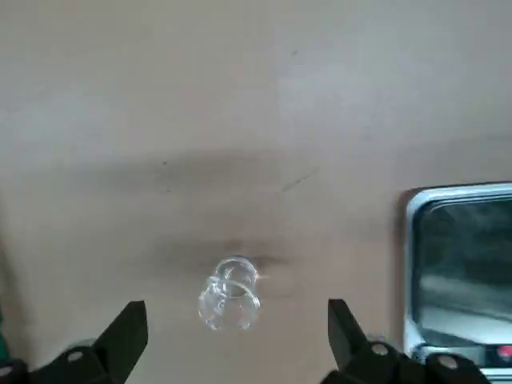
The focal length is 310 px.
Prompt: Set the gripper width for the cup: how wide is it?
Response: roughly 5.7 centimeters

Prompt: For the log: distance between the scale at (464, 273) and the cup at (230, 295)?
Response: roughly 21.9 centimeters

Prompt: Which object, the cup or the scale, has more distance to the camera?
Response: the cup

